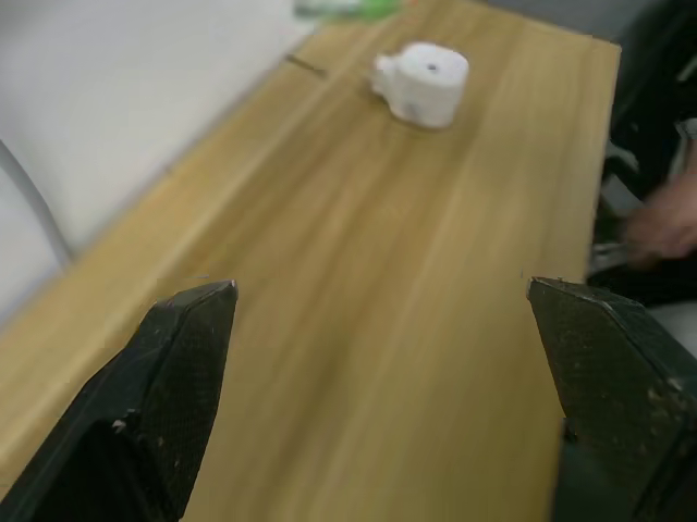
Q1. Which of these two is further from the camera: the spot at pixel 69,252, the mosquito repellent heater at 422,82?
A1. The mosquito repellent heater at 422,82.

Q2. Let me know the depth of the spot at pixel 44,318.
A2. 0.25 m.

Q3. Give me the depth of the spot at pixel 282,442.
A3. 0.22 m.

